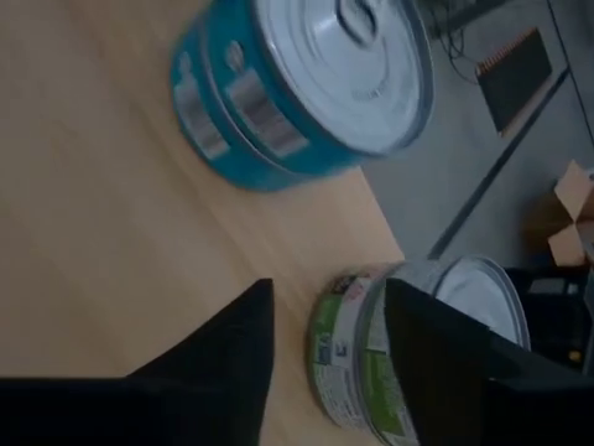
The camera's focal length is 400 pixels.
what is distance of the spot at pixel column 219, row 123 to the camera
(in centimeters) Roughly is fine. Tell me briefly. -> It's about 14 cm away.
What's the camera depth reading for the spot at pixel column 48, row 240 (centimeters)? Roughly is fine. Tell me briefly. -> It's roughly 12 cm from the lens.
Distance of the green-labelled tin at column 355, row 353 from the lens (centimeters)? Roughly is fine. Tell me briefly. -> Maybe 16 cm.
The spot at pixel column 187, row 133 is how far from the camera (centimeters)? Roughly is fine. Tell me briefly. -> Somewhere near 16 cm.
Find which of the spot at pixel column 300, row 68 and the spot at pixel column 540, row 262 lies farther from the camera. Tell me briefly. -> My answer is the spot at pixel column 540, row 262.
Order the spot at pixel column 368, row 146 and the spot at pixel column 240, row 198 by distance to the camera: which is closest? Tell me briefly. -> The spot at pixel column 368, row 146, I think.
